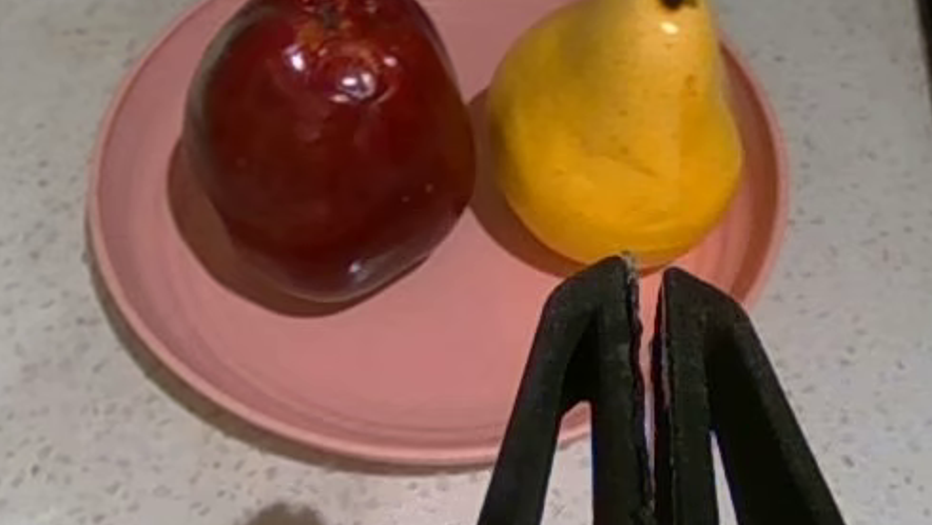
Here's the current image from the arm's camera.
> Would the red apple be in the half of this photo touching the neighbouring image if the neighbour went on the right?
no
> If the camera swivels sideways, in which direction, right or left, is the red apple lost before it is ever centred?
right
